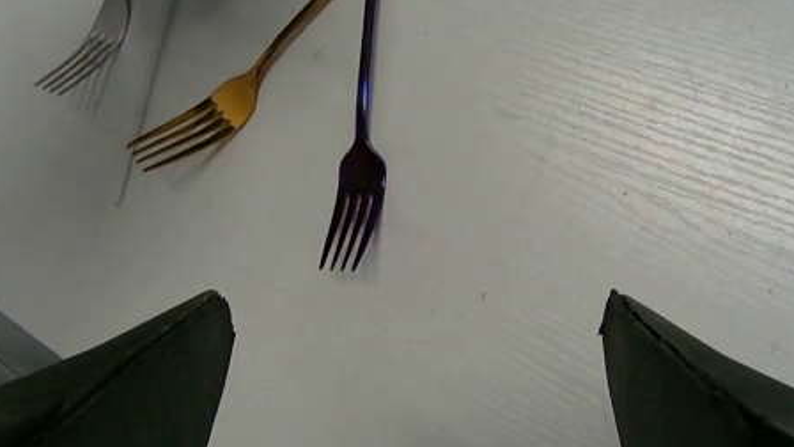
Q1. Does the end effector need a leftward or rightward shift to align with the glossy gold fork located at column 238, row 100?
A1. From what I can see, left.

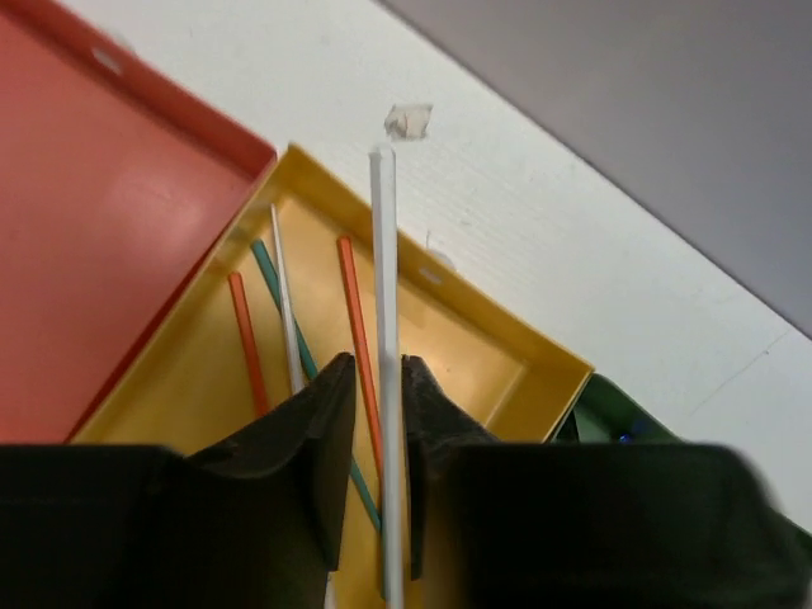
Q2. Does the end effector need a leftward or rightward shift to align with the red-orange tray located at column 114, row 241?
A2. From what I can see, left.

